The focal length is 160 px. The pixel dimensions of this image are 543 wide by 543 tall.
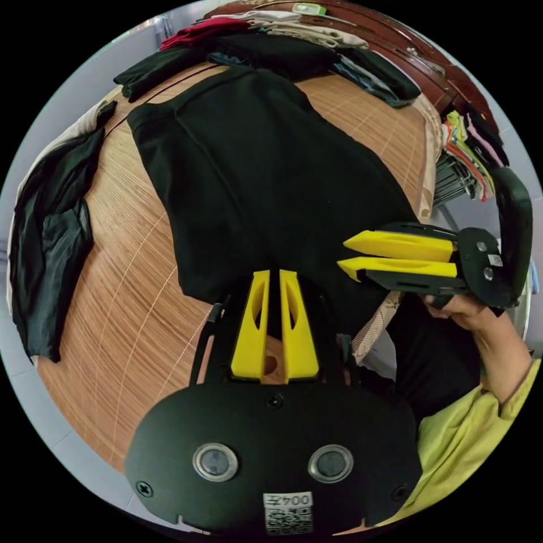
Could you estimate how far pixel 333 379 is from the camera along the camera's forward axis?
5.6 cm

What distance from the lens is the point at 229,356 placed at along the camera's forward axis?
0.214ft

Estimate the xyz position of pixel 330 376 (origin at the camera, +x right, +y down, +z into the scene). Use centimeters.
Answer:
(2.6, 4.5, 5.7)

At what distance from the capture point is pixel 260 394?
1.81 inches

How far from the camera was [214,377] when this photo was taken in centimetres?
5.7

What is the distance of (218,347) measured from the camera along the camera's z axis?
0.069 meters

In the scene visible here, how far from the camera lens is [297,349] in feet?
0.229

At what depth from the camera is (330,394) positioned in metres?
0.045

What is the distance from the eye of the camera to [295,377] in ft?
0.192

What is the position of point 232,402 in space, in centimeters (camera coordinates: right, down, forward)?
(-1.4, 4.5, 4.3)

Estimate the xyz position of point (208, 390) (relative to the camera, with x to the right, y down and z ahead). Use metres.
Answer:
(-0.023, 0.043, 0.046)

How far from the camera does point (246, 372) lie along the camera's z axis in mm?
59
